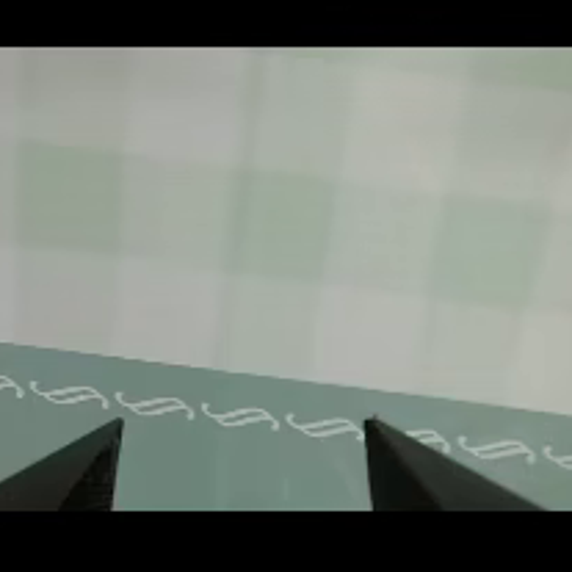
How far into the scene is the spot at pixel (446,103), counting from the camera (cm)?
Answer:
24cm.
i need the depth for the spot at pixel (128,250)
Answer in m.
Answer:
0.25m.
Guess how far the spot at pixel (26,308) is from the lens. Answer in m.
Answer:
0.25m.
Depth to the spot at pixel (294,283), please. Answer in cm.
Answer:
26cm.
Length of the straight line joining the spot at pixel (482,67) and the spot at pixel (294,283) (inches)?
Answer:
4in.
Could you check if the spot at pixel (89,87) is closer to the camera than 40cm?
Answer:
Yes.
